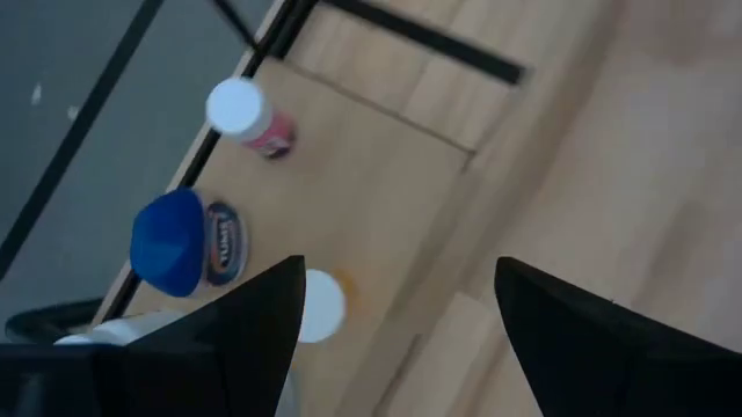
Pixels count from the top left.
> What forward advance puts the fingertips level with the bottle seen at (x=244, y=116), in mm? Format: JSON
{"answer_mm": 148}
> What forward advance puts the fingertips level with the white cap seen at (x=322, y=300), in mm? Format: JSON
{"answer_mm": 104}
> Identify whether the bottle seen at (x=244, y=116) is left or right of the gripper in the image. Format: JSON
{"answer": "left"}
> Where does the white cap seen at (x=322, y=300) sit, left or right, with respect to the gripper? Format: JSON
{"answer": "left"}
